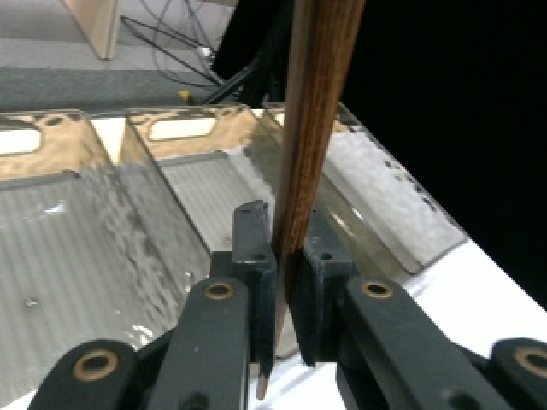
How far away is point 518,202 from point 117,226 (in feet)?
3.714

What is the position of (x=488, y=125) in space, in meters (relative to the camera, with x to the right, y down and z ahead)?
(0.604, -0.225, 1.095)

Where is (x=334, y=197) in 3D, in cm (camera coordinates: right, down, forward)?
(6.3, -0.8, 40.1)

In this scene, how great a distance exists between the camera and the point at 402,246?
0.525 m

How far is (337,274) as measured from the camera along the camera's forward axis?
7.8 centimetres

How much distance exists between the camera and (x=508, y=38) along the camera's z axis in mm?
1015

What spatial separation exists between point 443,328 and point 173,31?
84.04 inches

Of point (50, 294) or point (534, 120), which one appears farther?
point (534, 120)

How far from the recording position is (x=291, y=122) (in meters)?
0.063

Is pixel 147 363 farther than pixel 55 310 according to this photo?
No

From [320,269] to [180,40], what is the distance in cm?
232.6

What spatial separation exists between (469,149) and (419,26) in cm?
39.8

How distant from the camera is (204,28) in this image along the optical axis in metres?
2.177

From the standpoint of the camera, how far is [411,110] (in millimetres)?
1230

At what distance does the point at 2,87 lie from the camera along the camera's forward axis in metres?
1.360

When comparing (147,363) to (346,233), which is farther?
(346,233)

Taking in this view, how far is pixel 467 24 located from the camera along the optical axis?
1062 mm
